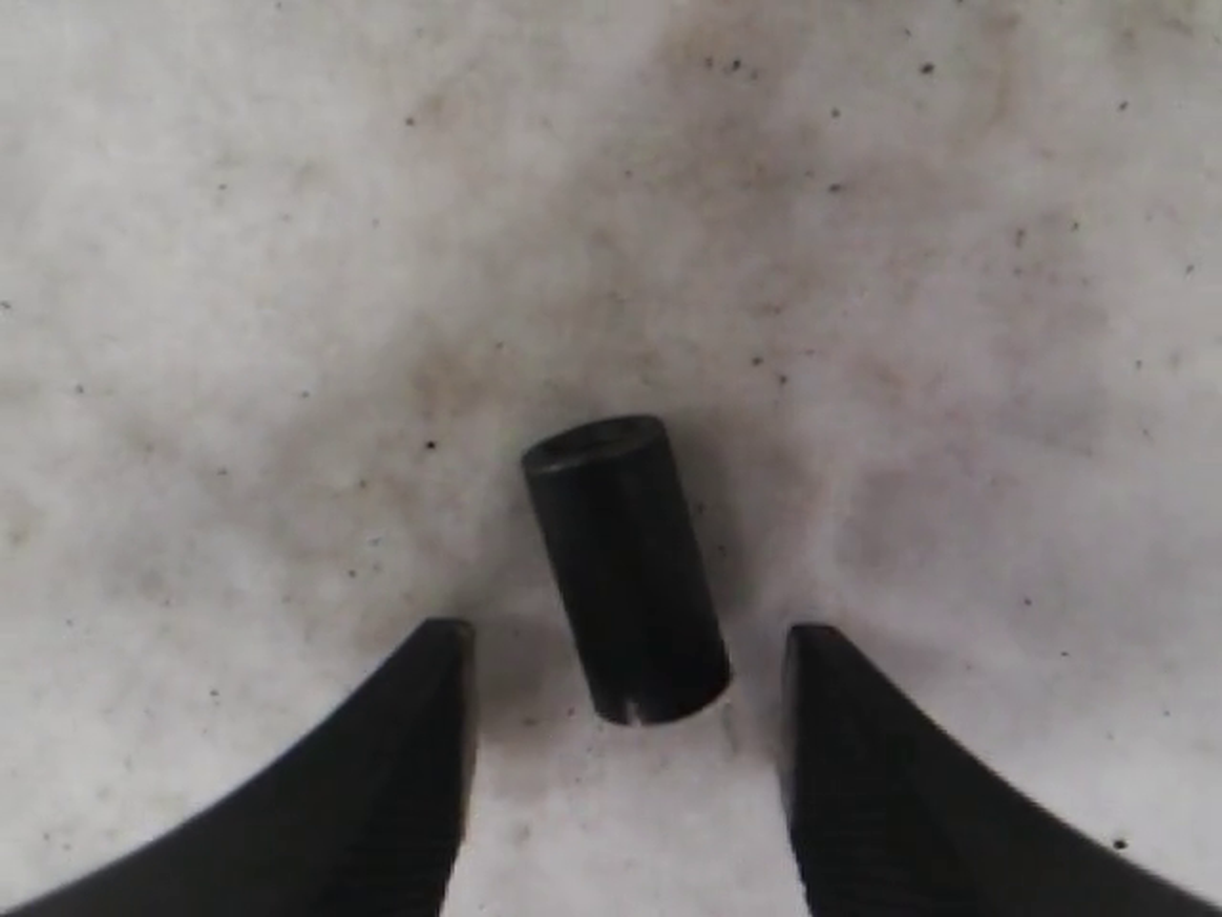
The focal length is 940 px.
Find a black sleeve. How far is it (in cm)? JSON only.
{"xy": [629, 570], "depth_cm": 10.7}
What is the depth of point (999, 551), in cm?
12.2
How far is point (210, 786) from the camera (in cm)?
13.0
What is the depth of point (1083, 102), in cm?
10.9
